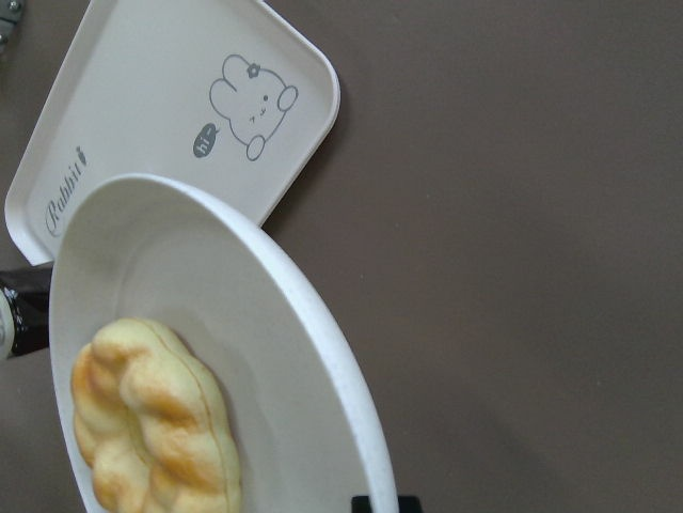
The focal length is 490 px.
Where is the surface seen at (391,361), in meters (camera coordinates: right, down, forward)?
(0.033, 0.072, 0.334)

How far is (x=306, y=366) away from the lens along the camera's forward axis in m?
0.167

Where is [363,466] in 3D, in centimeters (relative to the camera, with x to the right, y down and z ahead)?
(0.5, 5.5, 12.8)

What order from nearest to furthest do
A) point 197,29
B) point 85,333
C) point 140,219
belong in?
point 140,219
point 85,333
point 197,29

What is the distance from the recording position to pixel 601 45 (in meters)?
0.264

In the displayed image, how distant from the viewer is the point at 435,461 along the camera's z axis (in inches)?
12.99

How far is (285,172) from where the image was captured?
1.138 feet

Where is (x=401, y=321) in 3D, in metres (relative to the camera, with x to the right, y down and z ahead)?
(0.039, 0.044, 0.328)

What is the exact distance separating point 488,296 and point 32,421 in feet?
1.549

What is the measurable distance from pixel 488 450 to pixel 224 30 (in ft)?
1.118

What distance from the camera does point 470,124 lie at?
11.62 inches

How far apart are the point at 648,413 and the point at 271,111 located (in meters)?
0.301

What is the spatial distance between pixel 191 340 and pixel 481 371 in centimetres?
18.6

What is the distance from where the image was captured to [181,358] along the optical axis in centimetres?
19.9

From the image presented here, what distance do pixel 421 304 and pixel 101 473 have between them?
200 millimetres

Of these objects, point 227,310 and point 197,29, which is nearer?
point 227,310

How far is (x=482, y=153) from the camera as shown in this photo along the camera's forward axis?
294 mm

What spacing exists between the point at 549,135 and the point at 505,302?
0.330 feet

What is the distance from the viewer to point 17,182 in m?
0.453

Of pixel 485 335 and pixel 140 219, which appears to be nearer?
pixel 140 219

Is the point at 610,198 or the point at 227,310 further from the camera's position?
the point at 610,198

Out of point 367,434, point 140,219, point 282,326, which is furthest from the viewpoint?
point 140,219

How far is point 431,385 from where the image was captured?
0.325 metres
